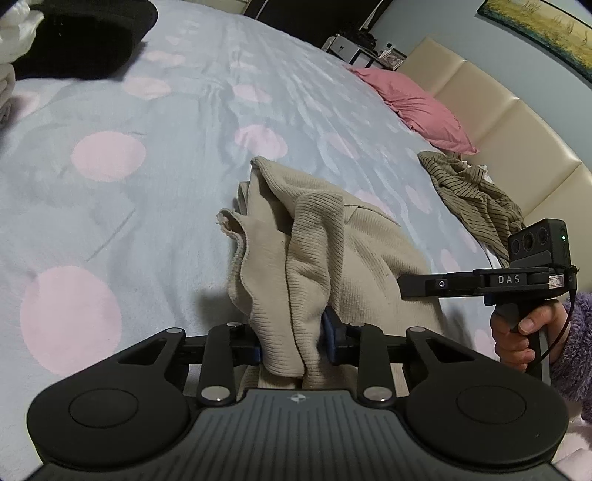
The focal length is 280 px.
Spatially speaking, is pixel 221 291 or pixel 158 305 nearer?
pixel 158 305

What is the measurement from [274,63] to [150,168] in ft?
1.94

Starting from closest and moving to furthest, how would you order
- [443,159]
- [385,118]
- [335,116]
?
1. [335,116]
2. [443,159]
3. [385,118]

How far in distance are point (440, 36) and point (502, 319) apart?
218.4cm

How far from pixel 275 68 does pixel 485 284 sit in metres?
0.66

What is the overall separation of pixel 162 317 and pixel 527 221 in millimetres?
1404

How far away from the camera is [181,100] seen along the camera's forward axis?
30.1cm

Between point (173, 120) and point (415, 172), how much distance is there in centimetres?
56.4

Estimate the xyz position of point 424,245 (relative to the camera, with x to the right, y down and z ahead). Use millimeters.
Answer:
(199, -6, 403)

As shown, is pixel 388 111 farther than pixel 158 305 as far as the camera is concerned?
Yes

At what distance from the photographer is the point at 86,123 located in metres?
0.20

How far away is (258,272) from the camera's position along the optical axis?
0.397ft

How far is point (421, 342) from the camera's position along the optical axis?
0.08 m

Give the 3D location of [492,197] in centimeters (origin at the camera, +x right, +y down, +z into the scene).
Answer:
(55.4, -14.7, 63.6)

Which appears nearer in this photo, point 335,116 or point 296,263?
point 296,263

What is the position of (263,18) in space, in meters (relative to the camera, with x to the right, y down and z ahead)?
(-0.294, -1.991, 1.775)

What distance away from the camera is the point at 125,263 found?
162 millimetres

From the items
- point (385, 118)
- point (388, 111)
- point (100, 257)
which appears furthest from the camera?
point (388, 111)

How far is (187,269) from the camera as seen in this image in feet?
0.61

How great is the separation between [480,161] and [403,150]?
0.83 m

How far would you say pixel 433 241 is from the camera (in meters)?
0.43

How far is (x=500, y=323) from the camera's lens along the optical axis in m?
0.22

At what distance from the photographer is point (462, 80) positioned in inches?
47.67
